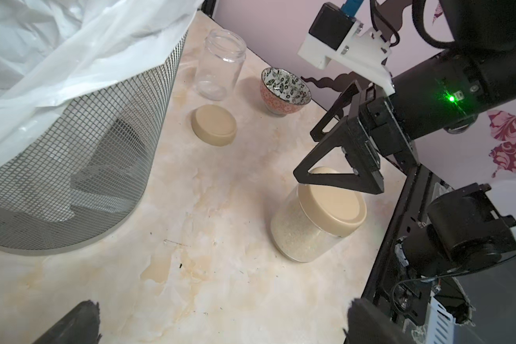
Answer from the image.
Question: Given a 200 millimeters finger opening, is the loose lid narrow enough? Format: JSON
Answer: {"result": true}

Question: left or right: which way does the loose lid go to reach the moldy rice? Format: JSON
Answer: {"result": "right"}

Question: Which direction in the image, down or up, should the moldy rice be moved toward the loose lid? Format: JSON
Answer: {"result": "up"}

